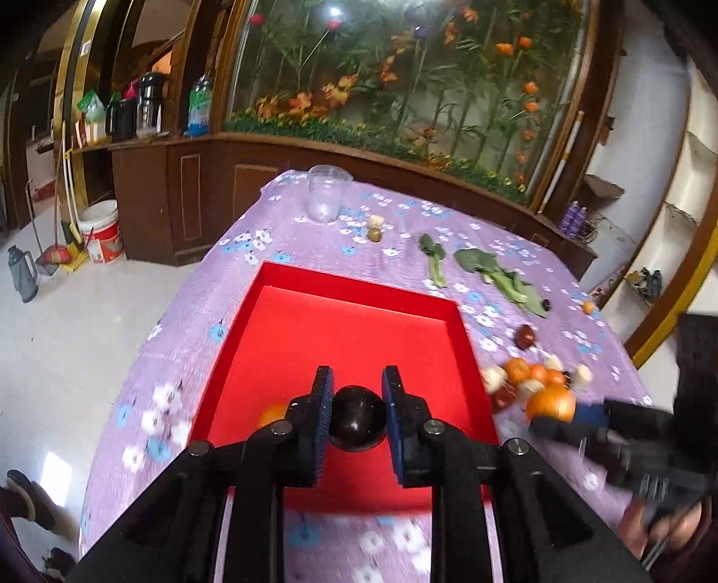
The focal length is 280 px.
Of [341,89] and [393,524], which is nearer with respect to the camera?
[393,524]

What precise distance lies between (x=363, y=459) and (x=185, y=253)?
1.57 metres

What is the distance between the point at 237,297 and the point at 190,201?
130.2cm

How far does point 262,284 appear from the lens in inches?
11.76

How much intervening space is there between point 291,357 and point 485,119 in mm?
1532

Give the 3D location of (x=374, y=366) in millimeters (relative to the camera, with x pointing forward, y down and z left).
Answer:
(265, 63, -16)

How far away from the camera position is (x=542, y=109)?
1003 mm

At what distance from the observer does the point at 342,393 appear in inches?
4.64

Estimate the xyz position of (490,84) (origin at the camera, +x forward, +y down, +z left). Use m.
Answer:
(0.969, -1.126, -0.684)

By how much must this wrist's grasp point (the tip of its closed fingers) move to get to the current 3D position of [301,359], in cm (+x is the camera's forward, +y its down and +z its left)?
(11.9, 1.9, 5.2)

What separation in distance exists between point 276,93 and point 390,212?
3.361 feet

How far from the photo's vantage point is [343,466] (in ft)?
0.60

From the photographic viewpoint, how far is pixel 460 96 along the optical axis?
1038 millimetres

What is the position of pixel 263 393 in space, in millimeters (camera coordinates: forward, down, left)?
(212, 76, 79)

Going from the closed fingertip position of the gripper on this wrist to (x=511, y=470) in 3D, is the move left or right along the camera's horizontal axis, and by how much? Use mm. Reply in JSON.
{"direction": "right", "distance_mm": 42}

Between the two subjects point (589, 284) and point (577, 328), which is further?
point (589, 284)

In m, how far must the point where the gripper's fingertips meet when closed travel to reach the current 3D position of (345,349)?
0.14

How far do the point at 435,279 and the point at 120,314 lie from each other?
1435 mm

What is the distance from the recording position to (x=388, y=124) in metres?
1.16

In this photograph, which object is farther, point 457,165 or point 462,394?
point 457,165

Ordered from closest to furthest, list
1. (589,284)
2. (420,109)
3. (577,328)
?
1. (577,328)
2. (420,109)
3. (589,284)

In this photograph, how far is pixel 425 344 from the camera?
30.3 cm

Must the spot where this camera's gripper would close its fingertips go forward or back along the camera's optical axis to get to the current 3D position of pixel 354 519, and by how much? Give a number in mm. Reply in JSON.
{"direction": "forward", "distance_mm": 20}

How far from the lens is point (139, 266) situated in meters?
1.26

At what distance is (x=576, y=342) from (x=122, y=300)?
1.78 m

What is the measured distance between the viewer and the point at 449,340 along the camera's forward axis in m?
0.32

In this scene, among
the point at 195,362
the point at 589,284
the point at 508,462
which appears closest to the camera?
the point at 508,462
